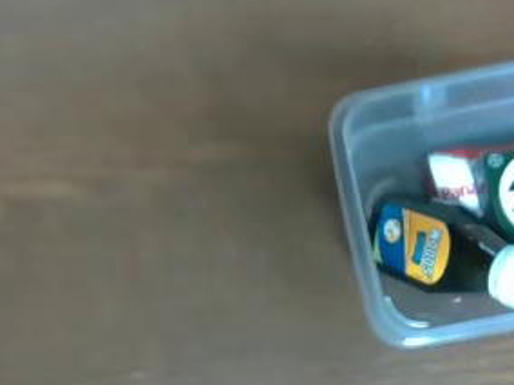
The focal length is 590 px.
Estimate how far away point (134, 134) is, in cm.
42.1
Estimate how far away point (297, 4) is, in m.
0.443
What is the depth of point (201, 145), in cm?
41.5
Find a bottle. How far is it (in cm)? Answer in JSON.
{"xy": [438, 250], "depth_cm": 31.2}
